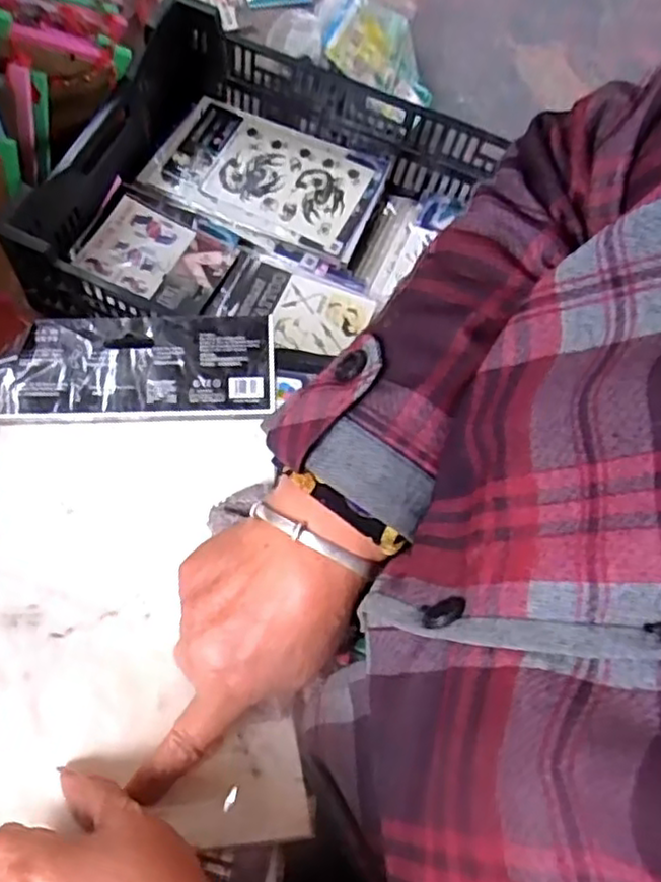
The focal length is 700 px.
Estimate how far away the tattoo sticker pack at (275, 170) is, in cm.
91.4
